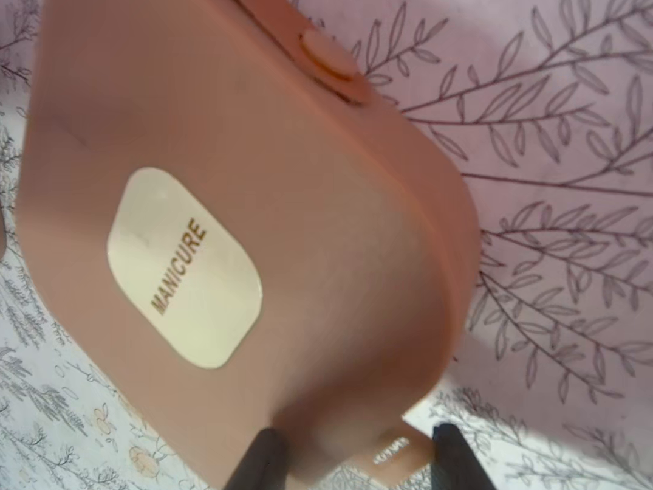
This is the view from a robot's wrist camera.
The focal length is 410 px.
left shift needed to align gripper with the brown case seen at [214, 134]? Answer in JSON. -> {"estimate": true}
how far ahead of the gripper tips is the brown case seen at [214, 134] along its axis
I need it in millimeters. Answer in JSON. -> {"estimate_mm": 14}
